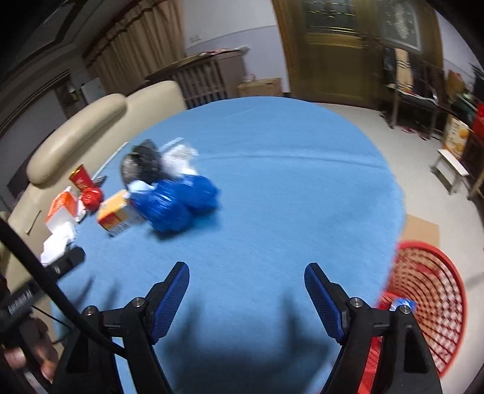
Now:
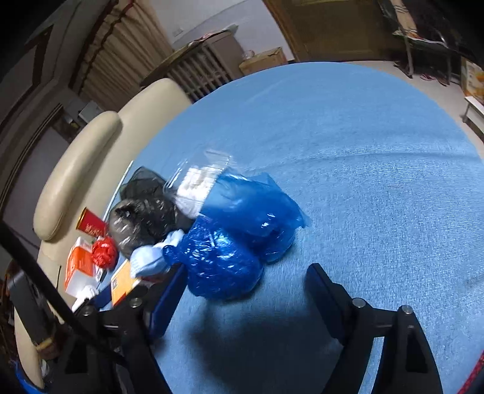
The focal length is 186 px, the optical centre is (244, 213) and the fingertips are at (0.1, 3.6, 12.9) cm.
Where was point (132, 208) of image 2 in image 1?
[138, 156]
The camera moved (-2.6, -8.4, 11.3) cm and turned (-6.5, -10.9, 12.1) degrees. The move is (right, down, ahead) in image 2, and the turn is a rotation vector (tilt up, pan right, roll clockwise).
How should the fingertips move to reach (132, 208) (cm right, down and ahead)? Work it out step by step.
In image 1: (138, 156)
Lens distortion: too large to triangulate
Estimated depth ≈ 15.1 cm
Right of the camera ≈ -10.4 cm
Down from the camera ≈ -0.5 cm
From the fingertips = (right, down, depth) − fingertips = (-10.4, -0.5, 15.1) − (0.1, 3.6, 12.9) = (-10.5, -4.1, 2.2) cm
Between the fingers? no
